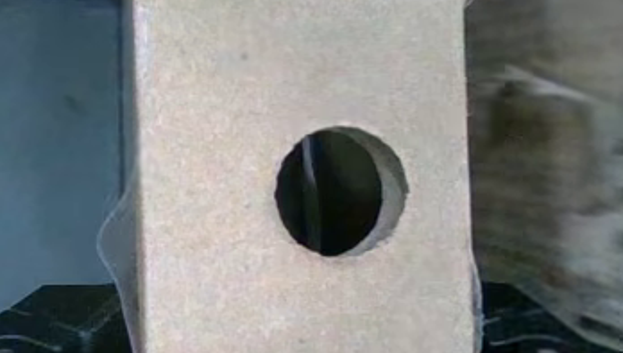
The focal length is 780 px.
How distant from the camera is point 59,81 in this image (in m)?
0.316

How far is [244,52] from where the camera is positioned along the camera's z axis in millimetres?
116

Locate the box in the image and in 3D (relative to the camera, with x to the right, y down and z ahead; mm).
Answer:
[299,61], at (-2, -17, 118)

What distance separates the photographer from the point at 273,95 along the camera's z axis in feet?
0.384

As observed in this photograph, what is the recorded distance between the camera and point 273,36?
0.117 m

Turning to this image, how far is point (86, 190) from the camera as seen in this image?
1.065 feet

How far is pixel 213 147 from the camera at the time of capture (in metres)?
0.115

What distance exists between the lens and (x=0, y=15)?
30.6cm

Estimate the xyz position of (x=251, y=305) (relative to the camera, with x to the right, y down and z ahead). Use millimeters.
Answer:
(-9, 19, 116)

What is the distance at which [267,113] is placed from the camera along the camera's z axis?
4.60 inches
